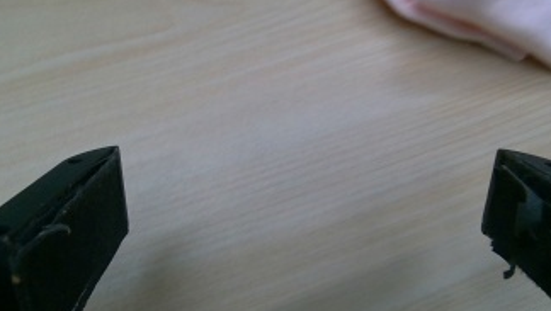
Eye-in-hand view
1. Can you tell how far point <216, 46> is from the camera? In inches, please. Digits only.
5.7
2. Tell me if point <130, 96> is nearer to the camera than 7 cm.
No
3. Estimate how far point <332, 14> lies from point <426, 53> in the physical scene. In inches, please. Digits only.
1.7
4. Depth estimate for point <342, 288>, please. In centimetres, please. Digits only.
10.9
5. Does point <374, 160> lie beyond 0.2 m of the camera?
No
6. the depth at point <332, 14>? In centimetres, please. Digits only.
15.6
